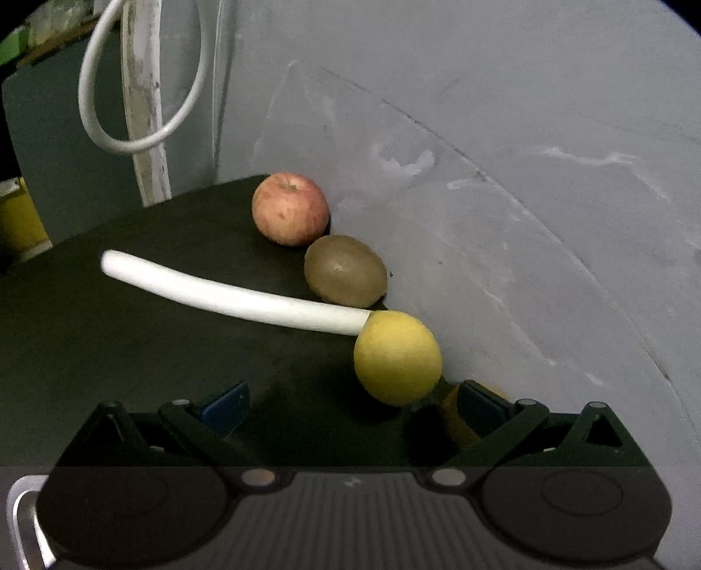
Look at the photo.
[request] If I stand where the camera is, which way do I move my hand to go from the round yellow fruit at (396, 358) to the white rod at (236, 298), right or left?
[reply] left
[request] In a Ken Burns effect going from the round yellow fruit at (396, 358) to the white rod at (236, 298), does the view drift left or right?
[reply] left
